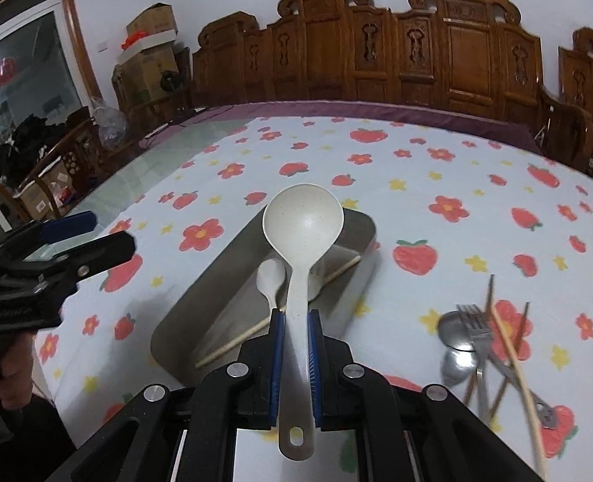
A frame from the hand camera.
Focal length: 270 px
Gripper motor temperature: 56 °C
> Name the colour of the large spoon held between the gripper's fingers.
The large spoon is white.
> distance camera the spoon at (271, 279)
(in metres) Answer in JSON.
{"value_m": 0.260}
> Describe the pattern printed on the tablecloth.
The tablecloth is printed with strawberries, red flowers and yellow stars.
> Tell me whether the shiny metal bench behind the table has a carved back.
It's carved, but wooden, not metal.
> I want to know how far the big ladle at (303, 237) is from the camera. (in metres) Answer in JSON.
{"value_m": 0.175}
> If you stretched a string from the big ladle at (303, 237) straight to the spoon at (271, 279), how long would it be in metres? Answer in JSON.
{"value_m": 0.097}
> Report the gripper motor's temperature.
56 °C
